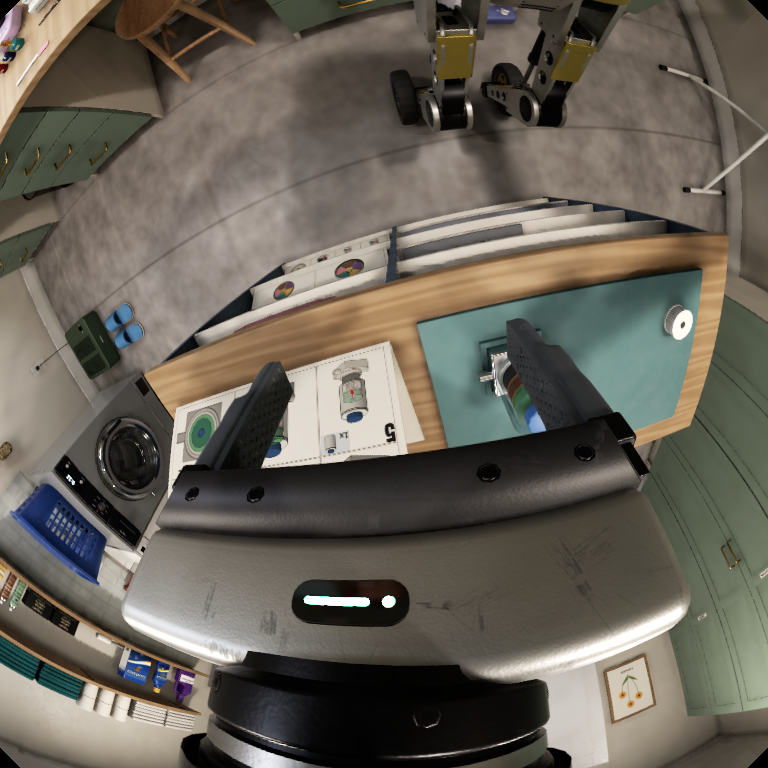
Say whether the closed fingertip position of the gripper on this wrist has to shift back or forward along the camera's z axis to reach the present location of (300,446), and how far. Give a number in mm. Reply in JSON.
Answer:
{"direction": "forward", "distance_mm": 246}

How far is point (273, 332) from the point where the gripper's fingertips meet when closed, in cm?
32.4

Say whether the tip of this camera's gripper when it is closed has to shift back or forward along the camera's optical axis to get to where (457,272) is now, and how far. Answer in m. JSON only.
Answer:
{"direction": "forward", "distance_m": 0.220}

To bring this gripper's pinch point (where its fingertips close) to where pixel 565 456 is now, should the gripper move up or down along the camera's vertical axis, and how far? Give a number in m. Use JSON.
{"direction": "down", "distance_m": 0.027}

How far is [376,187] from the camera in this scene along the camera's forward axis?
1021 millimetres

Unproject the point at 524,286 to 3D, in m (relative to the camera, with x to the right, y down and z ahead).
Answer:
(0.184, -0.127, 0.376)

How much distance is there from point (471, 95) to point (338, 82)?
1.589ft

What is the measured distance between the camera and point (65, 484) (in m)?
0.87

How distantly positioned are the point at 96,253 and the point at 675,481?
3708 millimetres

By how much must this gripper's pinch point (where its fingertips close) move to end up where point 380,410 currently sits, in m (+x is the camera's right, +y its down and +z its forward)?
(-0.008, 0.045, 0.234)

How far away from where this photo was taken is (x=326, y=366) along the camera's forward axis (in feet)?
1.44

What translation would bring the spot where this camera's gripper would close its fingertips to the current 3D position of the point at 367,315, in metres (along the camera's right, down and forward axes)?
(-0.026, -0.077, 0.258)

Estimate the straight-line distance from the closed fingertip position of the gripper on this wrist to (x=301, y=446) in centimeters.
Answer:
28.5

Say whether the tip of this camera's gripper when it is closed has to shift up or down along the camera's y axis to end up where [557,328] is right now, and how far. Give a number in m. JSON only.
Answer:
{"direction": "up", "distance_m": 0.064}

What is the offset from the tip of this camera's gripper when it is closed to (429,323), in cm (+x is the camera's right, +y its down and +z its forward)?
(5.4, -6.5, 24.8)

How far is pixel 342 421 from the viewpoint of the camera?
39.5 cm

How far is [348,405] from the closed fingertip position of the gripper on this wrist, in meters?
0.26

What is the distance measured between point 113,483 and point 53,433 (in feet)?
2.46

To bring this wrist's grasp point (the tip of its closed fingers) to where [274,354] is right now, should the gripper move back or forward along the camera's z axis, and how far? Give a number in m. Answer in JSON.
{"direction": "forward", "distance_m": 0.296}

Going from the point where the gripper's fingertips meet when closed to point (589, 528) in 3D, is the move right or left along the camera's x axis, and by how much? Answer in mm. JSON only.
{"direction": "right", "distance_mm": 29}
